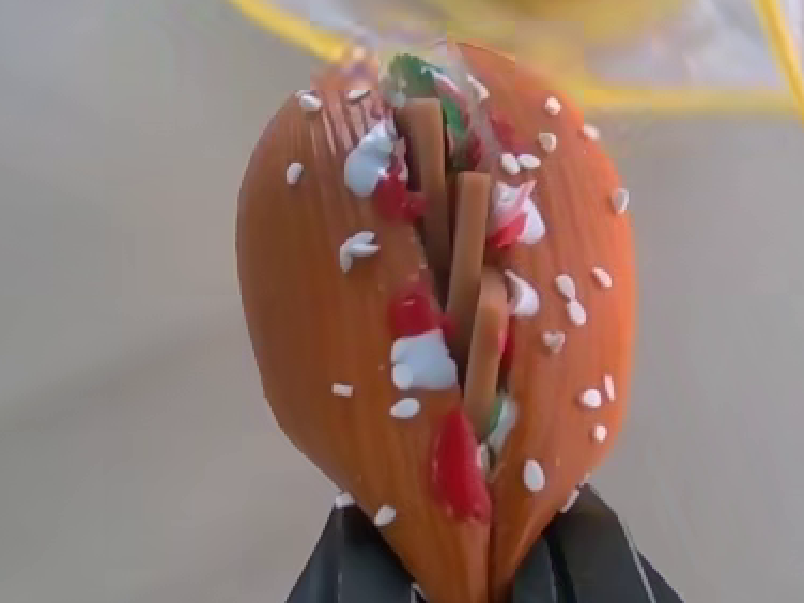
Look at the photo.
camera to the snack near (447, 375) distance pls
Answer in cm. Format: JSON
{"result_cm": 7.3}
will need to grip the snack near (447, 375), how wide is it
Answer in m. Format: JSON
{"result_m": 0.035}
